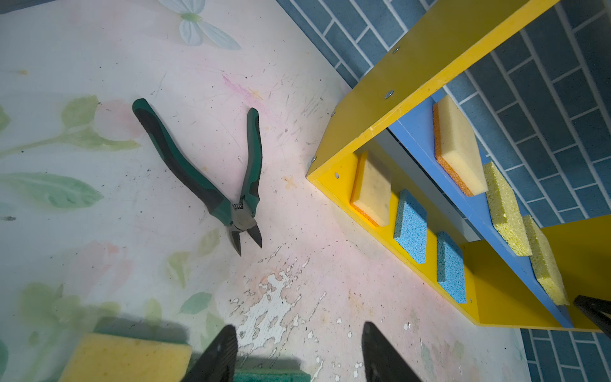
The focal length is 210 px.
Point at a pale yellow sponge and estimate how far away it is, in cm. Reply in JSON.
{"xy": [506, 216], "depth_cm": 27.8}
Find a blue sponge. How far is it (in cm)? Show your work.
Pixel: (410, 226)
Edge pixels: (409, 255), (411, 195)
Size in the image = √((411 − 409)² + (255 − 195)²) = 60 px
Actual size ≈ 11.9 cm
Distance from the camera = focal length × actual size ÷ size in the image = 210 × 11.9 ÷ 60 = 41.6 cm
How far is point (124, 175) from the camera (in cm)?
19.5
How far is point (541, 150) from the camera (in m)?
0.48
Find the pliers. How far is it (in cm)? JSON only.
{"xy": [236, 215], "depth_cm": 22.7}
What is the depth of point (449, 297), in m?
0.43
